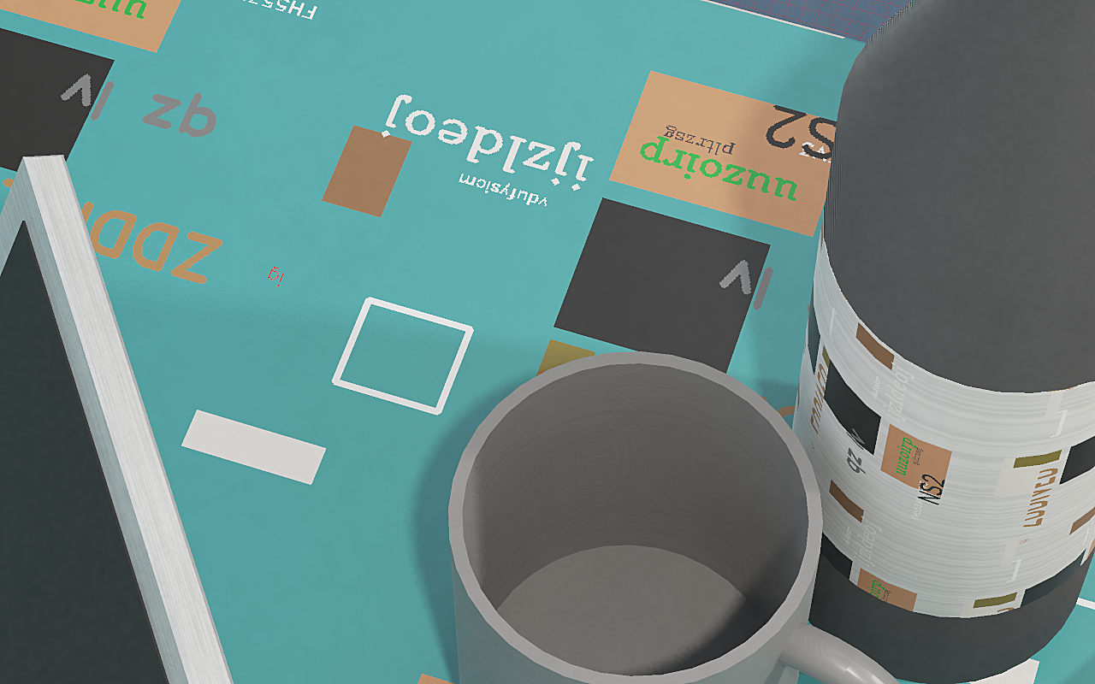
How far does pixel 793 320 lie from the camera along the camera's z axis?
2.623 feet

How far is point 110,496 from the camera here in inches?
22.06

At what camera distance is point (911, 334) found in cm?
61.4

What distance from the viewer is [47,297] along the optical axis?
0.580m

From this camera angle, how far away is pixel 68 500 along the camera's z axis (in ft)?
1.899

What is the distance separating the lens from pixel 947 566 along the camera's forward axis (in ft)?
2.272

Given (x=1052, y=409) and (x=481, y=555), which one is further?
(x=481, y=555)

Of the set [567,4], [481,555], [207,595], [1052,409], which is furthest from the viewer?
[567,4]

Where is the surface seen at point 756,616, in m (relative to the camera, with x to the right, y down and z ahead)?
(0.051, 0.067, 0.755)

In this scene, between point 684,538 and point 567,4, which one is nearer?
point 684,538

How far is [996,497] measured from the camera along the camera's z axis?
0.661 meters

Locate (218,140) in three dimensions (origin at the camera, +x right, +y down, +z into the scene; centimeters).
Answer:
(-8.7, -5.3, 82.6)

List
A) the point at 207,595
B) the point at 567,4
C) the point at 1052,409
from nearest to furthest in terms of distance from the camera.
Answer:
the point at 1052,409 < the point at 207,595 < the point at 567,4

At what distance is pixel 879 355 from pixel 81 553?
167mm

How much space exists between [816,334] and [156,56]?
0.825ft

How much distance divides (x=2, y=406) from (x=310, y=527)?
0.574ft

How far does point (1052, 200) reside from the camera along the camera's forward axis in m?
0.573

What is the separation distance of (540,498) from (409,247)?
109mm

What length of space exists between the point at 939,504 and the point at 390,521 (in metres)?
0.162

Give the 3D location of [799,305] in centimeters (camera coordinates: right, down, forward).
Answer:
(6.5, -0.9, 80.2)

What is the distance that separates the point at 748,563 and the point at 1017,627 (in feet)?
0.212

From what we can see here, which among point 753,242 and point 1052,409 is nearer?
point 1052,409

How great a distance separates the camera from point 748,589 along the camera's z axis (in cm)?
75.3
